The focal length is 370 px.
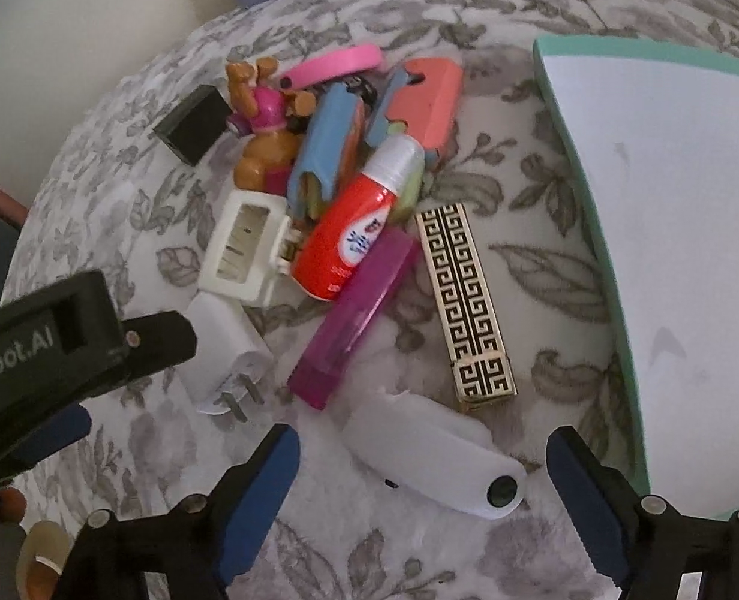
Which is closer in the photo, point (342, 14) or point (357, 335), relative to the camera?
point (357, 335)

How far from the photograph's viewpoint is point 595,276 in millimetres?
128

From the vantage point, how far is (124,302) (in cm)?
22.3

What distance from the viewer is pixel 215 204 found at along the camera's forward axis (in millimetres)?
216

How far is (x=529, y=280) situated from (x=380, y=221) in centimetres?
6.4

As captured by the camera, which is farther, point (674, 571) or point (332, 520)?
point (332, 520)

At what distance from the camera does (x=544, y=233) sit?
141 mm

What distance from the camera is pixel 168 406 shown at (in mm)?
179

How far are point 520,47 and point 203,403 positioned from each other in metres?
0.266

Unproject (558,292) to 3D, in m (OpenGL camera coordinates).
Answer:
(0.074, 0.004, -0.131)

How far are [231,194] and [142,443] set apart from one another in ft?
0.496

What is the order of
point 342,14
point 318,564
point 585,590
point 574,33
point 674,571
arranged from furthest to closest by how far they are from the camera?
point 342,14 > point 574,33 > point 318,564 > point 585,590 > point 674,571

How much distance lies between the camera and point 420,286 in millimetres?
151

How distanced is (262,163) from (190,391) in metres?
0.108

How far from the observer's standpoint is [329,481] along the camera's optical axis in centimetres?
13.7

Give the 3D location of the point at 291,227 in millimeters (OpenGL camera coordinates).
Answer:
(-35, 32, -160)

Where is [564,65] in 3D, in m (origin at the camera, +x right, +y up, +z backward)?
(0.099, 0.132, -0.151)

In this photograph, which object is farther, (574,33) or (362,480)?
(574,33)

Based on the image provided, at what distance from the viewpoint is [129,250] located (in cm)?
24.0

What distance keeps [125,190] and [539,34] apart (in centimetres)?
35.5

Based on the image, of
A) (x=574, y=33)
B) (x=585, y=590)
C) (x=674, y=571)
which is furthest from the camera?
(x=574, y=33)

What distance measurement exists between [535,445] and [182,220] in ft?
0.791

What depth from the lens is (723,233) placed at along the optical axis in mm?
107
